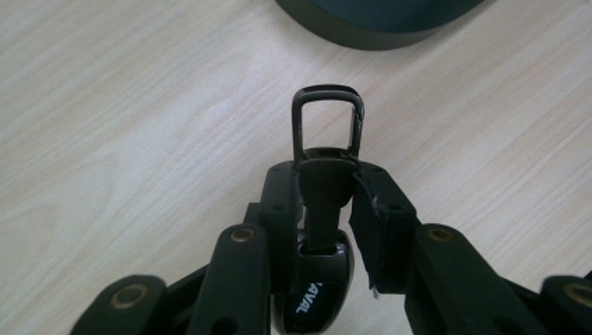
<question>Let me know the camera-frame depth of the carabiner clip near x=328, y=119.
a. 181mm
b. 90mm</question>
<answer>a</answer>
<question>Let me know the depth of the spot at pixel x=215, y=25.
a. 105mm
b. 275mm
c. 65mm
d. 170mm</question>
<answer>d</answer>
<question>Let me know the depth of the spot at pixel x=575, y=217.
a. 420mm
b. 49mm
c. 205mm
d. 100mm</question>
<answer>c</answer>
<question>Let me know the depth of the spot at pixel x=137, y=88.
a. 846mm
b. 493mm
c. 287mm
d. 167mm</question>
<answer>d</answer>
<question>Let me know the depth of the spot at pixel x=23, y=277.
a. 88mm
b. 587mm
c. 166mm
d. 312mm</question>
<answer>c</answer>
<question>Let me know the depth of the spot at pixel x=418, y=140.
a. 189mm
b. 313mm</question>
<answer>a</answer>
